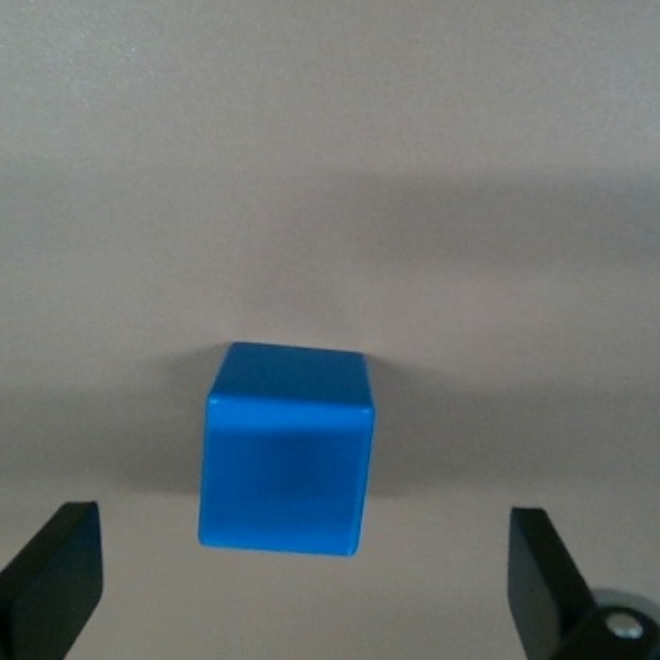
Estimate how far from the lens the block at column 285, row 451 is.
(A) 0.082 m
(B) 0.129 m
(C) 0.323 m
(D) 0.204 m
D
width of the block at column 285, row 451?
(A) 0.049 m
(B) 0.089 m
A
